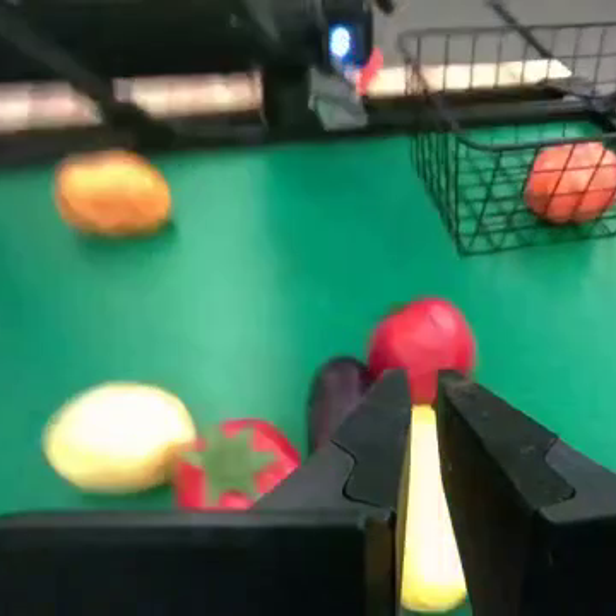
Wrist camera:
(1) Robot gripper question: is the smooth orange oval toy fruit at pixel (112, 185) within 30 centimeters of the fingertips in a straight line?
Solution: no
(2) Do your fingertips sit left of the tomato at pixel (240, 461)?
Solution: no
(3) camera-relative depth of the smooth orange oval toy fruit at pixel (112, 185) versus the tomato at pixel (240, 461): closer or farther?
Solution: farther
(4) To place the smooth orange oval toy fruit at pixel (112, 185) at the tomato at pixel (240, 461), would a person move it down or up in the picture?
Solution: down
